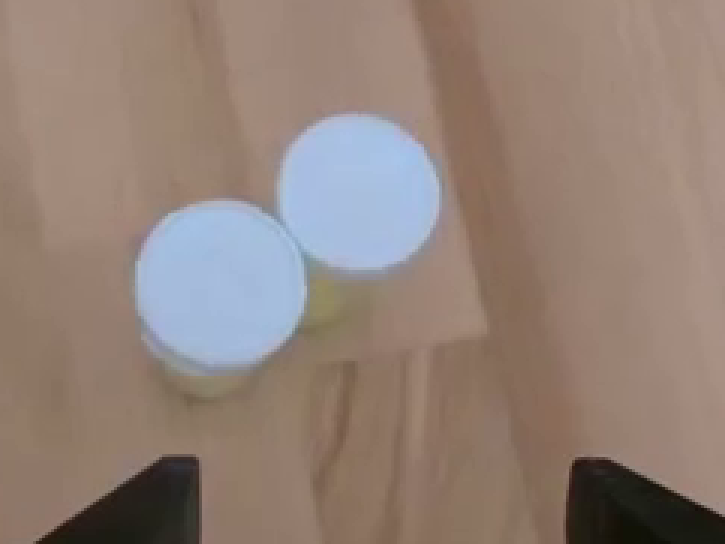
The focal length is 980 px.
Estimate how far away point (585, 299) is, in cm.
22.6
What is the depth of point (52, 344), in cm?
20.8
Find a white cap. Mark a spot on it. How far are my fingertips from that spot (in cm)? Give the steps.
Where the fingertips would meet: pixel (397, 492), depth ≈ 10.9 cm
White cap: pixel (359, 187), depth ≈ 15.6 cm
Ahead = object depth - fingertip depth = 15.6 - 10.9 = 4.7 cm
Right of the fingertips ≈ -0.1 cm
Down from the fingertips ≈ -4.1 cm
Distance = √(ahead² + right² + down²) = √(4.7² + (-0.1)² + (-4.1)²) = 6.2 cm
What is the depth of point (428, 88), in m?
0.23
